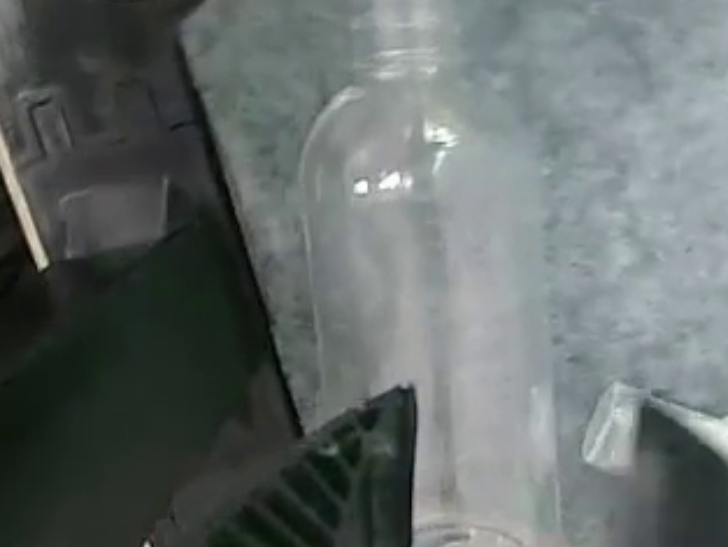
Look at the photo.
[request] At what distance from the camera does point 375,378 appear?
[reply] about 8.6 inches
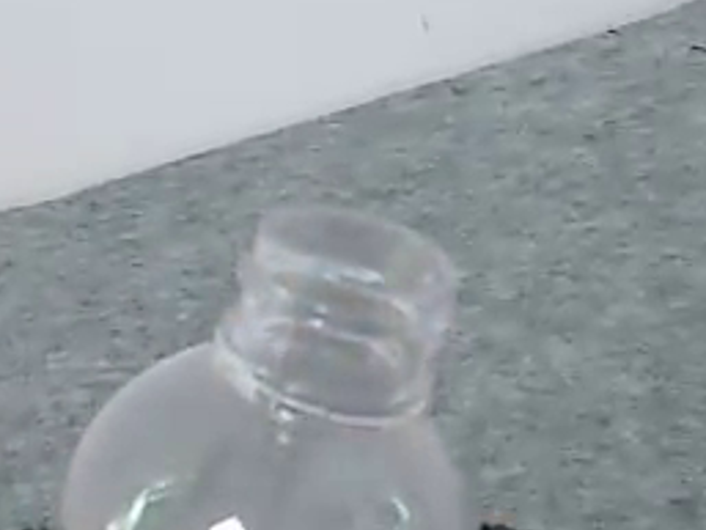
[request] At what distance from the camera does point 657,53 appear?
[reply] about 22.0 inches
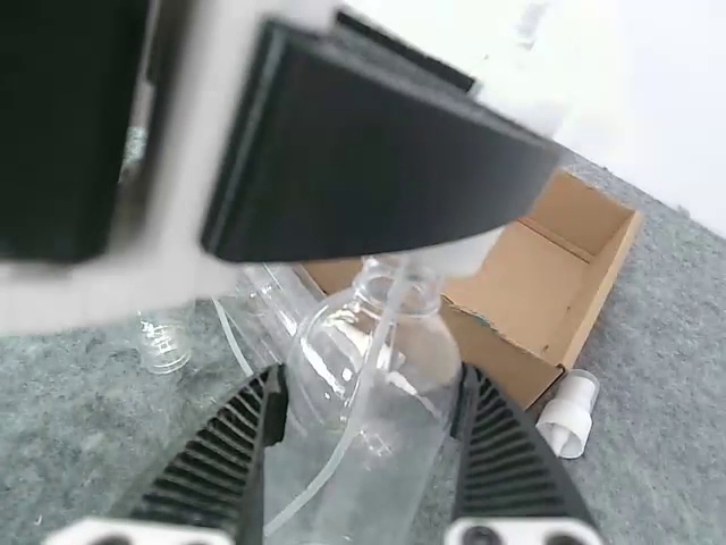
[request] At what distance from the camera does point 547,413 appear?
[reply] about 10.0 inches
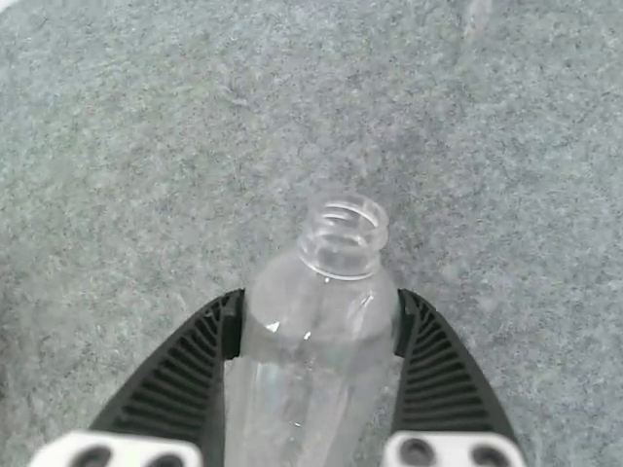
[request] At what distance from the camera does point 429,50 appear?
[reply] about 11.9 inches
